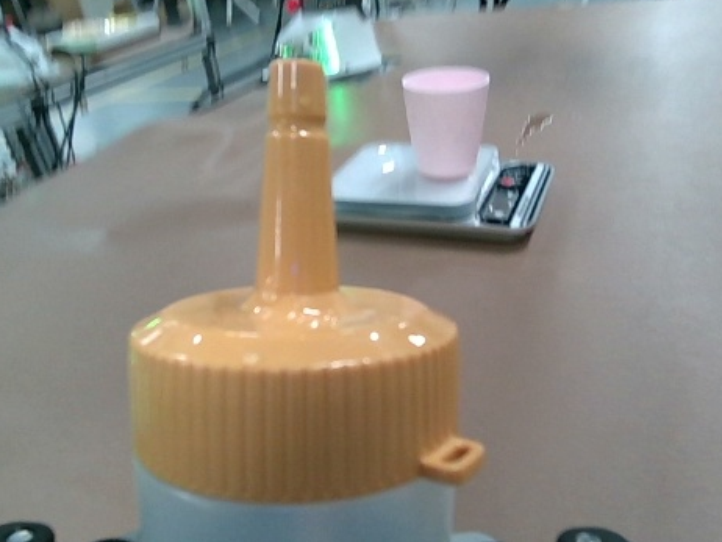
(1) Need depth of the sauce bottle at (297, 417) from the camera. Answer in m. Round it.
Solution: 0.08 m
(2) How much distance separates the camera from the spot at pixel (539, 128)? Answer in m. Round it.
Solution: 0.75 m
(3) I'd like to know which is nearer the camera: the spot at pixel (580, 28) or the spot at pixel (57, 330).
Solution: The spot at pixel (57, 330)
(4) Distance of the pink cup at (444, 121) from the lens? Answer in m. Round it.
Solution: 0.51 m
